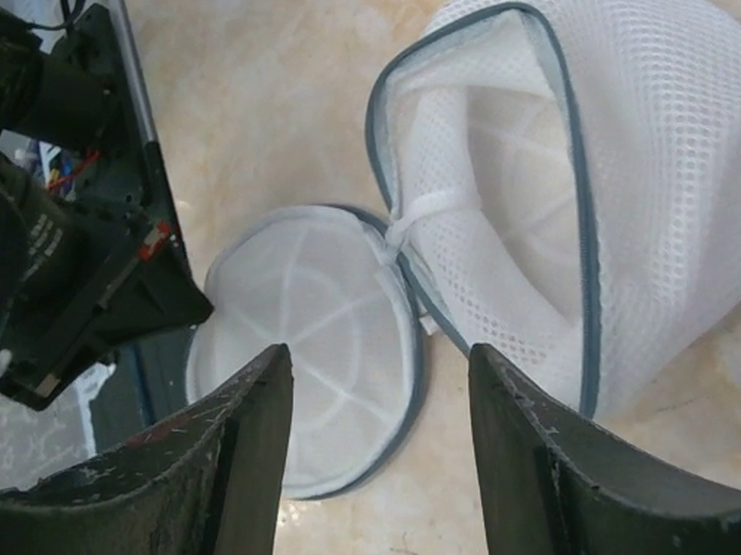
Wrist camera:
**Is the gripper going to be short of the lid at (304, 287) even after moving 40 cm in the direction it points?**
No.

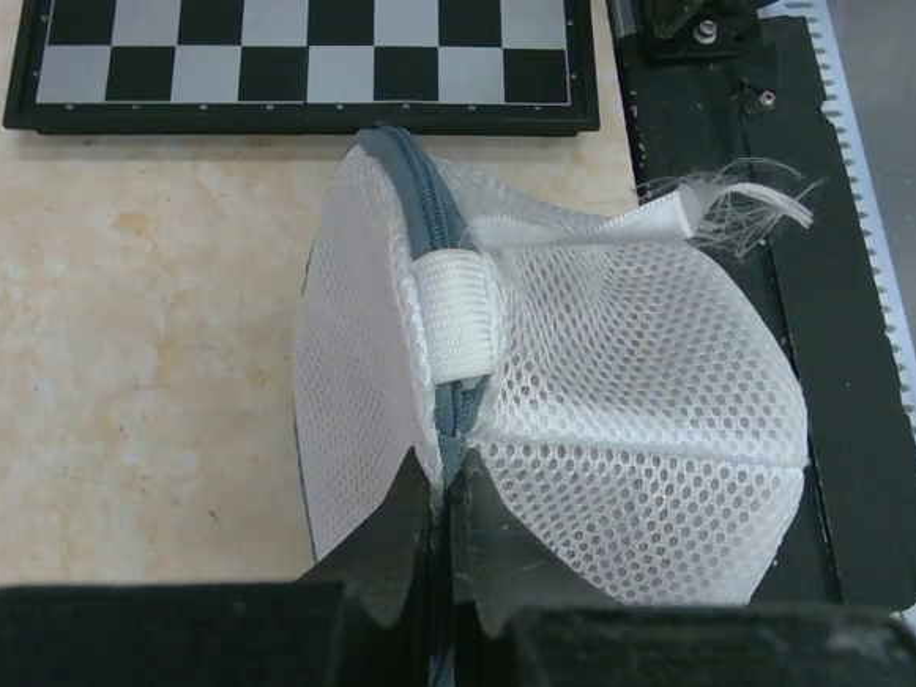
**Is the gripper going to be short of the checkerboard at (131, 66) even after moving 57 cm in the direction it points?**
No.

